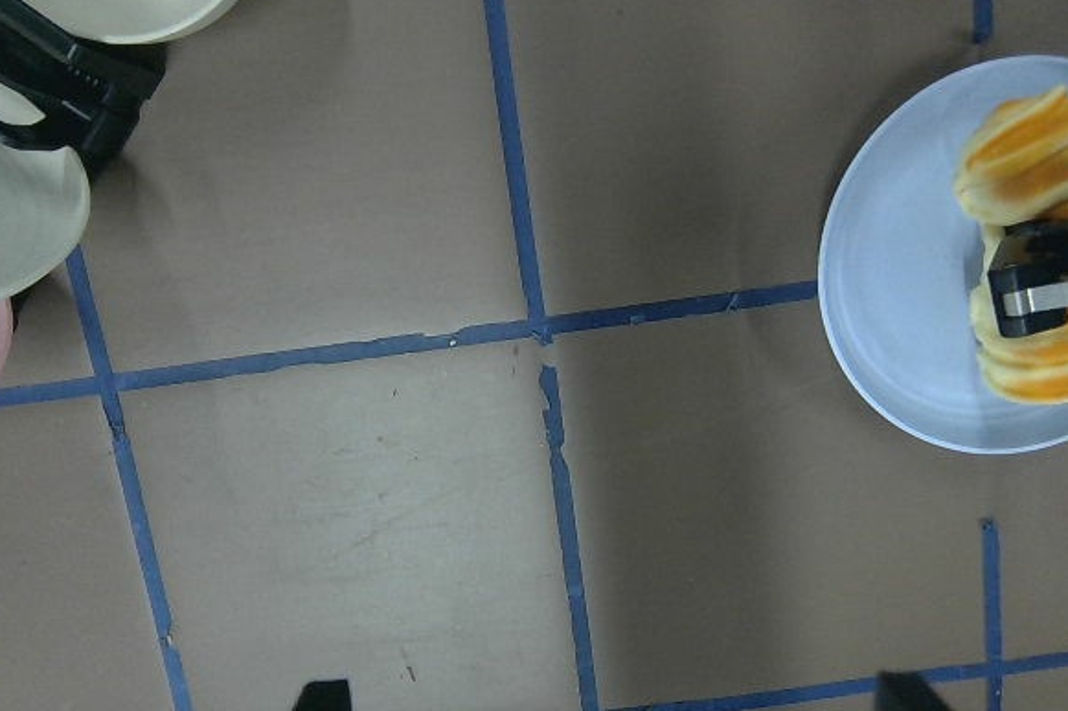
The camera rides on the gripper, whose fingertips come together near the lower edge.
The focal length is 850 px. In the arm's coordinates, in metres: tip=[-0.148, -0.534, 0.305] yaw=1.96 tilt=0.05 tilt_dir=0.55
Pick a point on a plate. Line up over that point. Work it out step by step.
Plate: at (905, 296)
Spot straight below the gripper: (561, 399)
Error right in the image ≈ 0.185 m
Error up in the image ≈ 0.053 m
Image right, in the arm's axes = (cos(yaw), sin(yaw)) = (cos(1.96), sin(1.96)) = (-0.379, 0.925)
Image up, in the arm's axes = (-sin(yaw), cos(yaw)) = (-0.925, -0.379)
Move = error right * image right + error up * image up = 0.185 * (-0.379, 0.925) + 0.053 * (-0.925, -0.379) = (-0.119, 0.151) m
Goal = tip + move = (-0.148, -0.534) + (-0.119, 0.151) = (-0.267, -0.383) m
Length of the move = sqrt((-0.119)^2 + 0.151^2) = 0.192 m
Lined up before moving (within 0.02 m)? 0.192 >= 0.02, so no
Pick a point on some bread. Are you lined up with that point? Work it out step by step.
Bread: at (1022, 146)
Spot straight below the gripper: (561, 399)
Error right in the image ≈ 0.200 m
Error up in the image ≈ 0.122 m
Image right, in the arm's axes = (cos(yaw), sin(yaw)) = (cos(1.96), sin(1.96)) = (-0.379, 0.925)
Image up, in the arm's axes = (-sin(yaw), cos(yaw)) = (-0.925, -0.379)
Move = error right * image right + error up * image up = 0.200 * (-0.379, 0.925) + 0.122 * (-0.925, -0.379) = (-0.189, 0.139) m
Goal = tip + move = (-0.148, -0.534) + (-0.189, 0.139) = (-0.337, -0.395) m
Length of the move = sqrt((-0.189)^2 + 0.139^2) = 0.235 m
Lined up (within 0.02 m)? 0.235 >= 0.02, so no
